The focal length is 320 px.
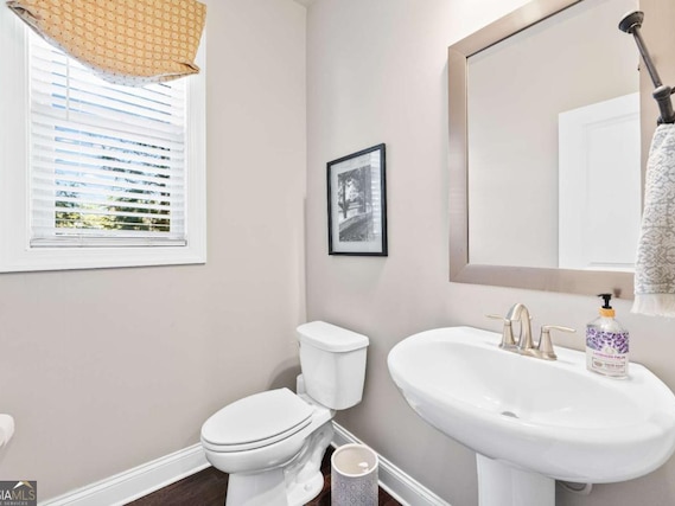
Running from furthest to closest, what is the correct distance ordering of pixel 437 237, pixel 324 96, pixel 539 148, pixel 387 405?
1. pixel 324 96
2. pixel 387 405
3. pixel 437 237
4. pixel 539 148

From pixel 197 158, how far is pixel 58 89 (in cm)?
57

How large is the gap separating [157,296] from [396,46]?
159 cm

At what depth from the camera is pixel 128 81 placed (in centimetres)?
144

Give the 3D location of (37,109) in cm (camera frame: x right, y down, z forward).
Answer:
(-121, -58, 130)

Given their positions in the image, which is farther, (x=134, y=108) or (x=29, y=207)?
(x=134, y=108)

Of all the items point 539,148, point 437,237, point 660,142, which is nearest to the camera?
point 660,142

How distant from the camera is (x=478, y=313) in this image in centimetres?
113

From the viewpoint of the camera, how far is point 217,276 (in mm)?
1702

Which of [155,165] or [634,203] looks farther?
[155,165]

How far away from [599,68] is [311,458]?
1831 millimetres

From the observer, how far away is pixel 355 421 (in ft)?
5.54

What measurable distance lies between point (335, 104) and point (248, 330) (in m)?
1.34

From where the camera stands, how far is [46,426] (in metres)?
1.31

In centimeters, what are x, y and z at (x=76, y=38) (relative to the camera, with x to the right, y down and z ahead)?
(-104, -85, 128)

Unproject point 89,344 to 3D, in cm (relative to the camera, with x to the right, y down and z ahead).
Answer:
(-107, 39, 139)

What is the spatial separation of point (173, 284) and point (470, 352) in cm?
137

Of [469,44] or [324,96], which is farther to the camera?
[324,96]

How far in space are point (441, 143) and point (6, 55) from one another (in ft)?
5.53

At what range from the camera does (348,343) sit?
4.79 feet

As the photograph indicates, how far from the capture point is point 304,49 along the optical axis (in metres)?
2.00

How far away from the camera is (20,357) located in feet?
4.14

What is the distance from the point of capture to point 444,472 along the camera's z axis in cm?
123
